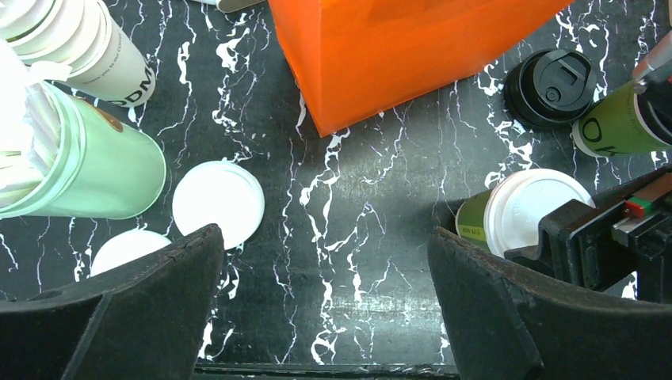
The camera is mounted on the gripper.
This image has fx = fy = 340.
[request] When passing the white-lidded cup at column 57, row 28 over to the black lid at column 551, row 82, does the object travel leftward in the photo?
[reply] no
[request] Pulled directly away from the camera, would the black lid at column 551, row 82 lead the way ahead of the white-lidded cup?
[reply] yes
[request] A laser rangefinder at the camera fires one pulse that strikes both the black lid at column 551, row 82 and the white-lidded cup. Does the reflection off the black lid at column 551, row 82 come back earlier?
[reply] no
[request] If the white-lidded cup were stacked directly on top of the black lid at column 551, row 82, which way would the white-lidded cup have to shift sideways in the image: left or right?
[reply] right
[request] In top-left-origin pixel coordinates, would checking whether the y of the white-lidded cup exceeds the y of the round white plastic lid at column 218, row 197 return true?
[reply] no
